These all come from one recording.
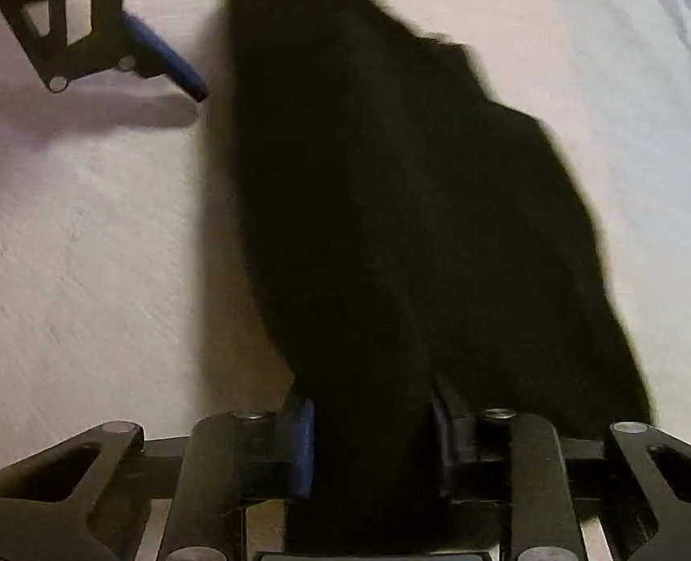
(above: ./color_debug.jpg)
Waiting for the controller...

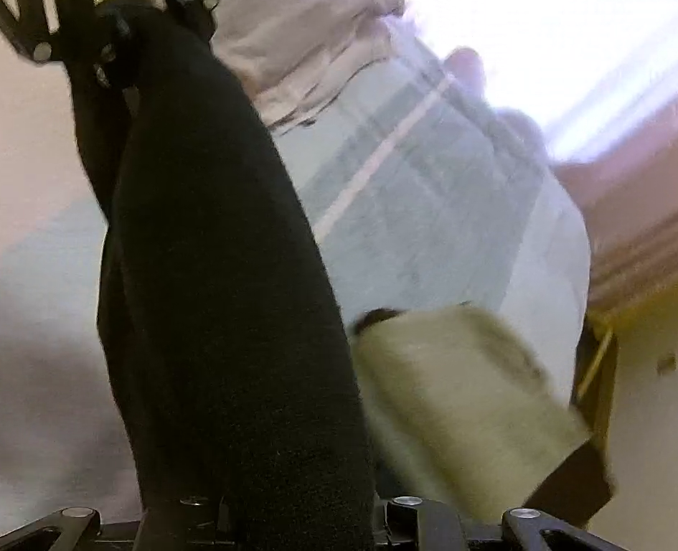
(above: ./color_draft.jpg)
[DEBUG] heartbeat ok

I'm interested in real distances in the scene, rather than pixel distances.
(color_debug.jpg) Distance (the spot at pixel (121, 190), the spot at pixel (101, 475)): 15.1 cm
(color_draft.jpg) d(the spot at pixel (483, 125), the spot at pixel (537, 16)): 67.5 cm
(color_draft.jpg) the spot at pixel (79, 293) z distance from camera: 52.2 cm
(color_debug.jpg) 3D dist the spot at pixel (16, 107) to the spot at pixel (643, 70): 47.0 cm
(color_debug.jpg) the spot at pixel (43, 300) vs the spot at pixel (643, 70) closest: The spot at pixel (43, 300)
